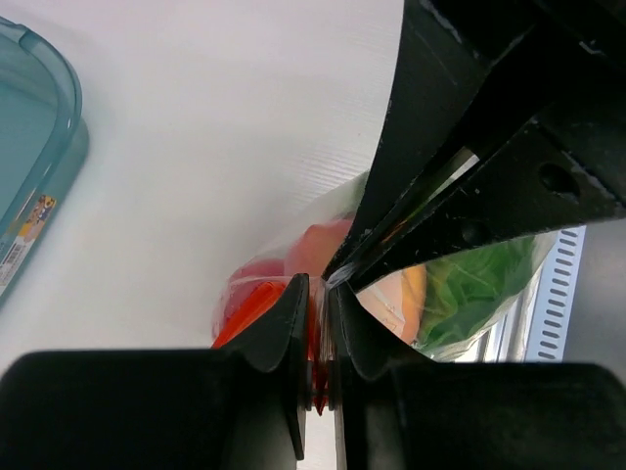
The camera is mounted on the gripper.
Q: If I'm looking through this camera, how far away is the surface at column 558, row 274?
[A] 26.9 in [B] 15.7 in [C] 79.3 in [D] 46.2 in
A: [B]
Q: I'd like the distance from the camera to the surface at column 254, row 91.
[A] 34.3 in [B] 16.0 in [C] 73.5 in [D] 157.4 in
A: [B]
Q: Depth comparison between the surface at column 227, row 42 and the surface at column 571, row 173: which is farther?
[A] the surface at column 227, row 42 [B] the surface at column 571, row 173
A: [A]
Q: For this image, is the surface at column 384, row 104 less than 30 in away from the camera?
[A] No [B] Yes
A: [B]
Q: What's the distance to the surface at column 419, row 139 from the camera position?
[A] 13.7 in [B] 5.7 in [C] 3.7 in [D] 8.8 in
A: [C]
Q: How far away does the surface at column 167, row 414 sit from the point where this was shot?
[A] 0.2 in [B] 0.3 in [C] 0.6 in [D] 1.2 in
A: [D]
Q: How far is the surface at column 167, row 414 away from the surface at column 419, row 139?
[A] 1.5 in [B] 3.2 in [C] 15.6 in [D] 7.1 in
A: [B]
